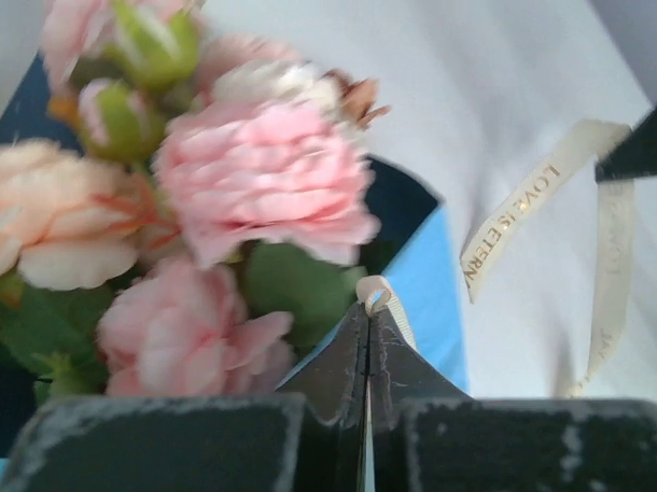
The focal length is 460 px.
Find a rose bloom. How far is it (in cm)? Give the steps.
Pixel: (183, 347)
Edges: (98, 327), (291, 322)
Size in pixels = √((291 - 98)² + (327 - 322)²) = 193 px
True size ≈ 5.8 cm
Distance = focal length · true size / size in pixels = 460 · 5.8 / 193 = 13.8 cm
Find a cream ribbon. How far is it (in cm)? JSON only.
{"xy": [592, 139], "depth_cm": 34.1}
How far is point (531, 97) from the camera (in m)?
0.45
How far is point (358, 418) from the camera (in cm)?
6.8
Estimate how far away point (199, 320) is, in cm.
14.2
